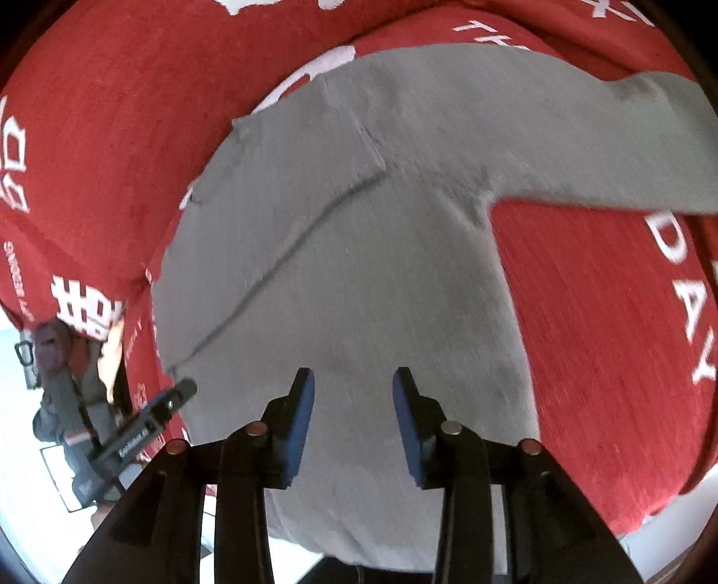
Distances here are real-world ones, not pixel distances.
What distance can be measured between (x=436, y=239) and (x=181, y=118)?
10.87 inches

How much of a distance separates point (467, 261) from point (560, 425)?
0.333ft

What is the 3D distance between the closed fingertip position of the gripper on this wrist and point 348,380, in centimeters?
3.9

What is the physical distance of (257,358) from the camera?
0.700ft

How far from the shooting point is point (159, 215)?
326mm

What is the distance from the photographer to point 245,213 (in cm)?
23.1

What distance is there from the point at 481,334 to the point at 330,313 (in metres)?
0.092

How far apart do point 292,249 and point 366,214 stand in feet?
0.207

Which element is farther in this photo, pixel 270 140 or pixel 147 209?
pixel 147 209

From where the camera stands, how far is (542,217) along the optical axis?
11.2 cm

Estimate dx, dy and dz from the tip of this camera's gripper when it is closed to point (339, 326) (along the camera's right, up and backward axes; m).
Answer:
(-0.010, 0.024, -0.041)

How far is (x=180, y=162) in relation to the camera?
0.254m

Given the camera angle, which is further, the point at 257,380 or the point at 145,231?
the point at 145,231

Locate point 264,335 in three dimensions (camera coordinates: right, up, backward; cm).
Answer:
(-6.9, -2.3, -20.8)

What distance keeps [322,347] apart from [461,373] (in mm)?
88

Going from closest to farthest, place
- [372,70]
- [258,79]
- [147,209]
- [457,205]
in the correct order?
[457,205]
[372,70]
[258,79]
[147,209]

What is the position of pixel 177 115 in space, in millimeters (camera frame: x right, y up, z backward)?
(-178, 193, -187)

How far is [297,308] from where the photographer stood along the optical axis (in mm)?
189

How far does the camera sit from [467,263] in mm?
124

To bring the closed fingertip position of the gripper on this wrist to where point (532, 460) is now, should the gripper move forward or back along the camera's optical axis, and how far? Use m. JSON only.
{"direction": "back", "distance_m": 0.071}

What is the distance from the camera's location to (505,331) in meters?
0.115

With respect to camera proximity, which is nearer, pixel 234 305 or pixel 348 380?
pixel 348 380

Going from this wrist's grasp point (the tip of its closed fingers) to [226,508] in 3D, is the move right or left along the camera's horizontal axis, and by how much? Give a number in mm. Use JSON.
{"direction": "left", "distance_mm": 30}

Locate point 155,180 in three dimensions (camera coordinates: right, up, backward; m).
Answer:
(-0.250, 0.159, -0.256)

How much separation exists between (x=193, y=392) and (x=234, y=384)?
0.048m

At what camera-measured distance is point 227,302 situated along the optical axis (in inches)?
9.43

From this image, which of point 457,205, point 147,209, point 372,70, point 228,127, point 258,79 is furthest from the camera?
point 147,209
